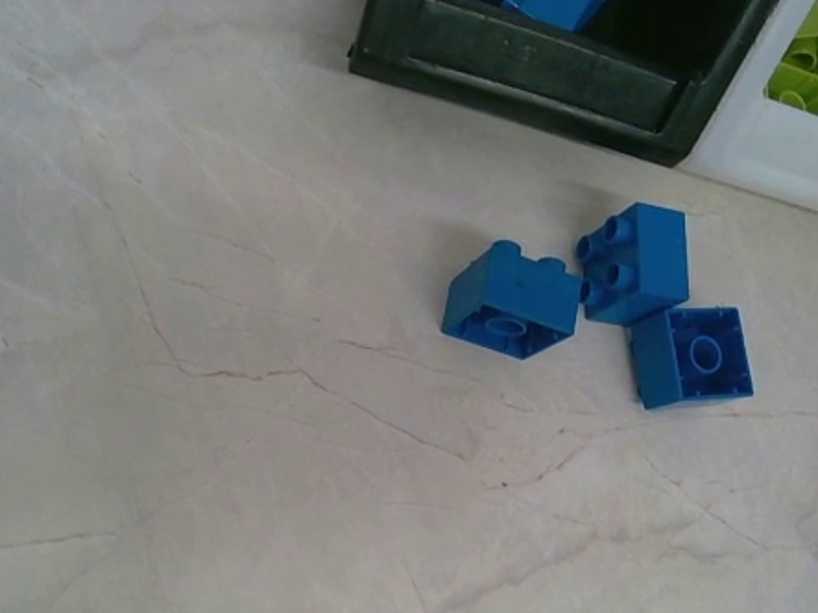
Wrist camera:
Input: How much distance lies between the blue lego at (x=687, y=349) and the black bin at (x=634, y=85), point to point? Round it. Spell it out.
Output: Nine centimetres.
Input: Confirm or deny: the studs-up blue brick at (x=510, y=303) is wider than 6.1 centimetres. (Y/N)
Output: N.
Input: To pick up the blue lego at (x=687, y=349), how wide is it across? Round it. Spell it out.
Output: Four centimetres.
